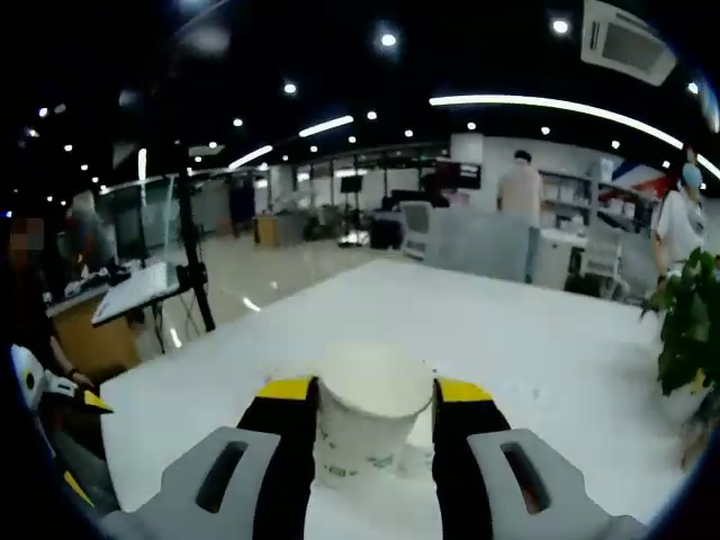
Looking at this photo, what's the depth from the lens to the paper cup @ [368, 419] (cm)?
about 8.0 centimetres

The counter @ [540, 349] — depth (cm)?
about 42.3 centimetres

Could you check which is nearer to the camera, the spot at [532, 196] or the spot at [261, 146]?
the spot at [532, 196]

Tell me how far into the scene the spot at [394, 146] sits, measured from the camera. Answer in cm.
about 504.8 centimetres

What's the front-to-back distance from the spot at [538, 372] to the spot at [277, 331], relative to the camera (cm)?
about 18.5 centimetres

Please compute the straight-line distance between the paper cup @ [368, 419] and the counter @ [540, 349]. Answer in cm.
about 52.8 centimetres

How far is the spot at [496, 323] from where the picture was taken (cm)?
about 55.4 centimetres

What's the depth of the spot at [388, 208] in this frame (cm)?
about 497.1 centimetres

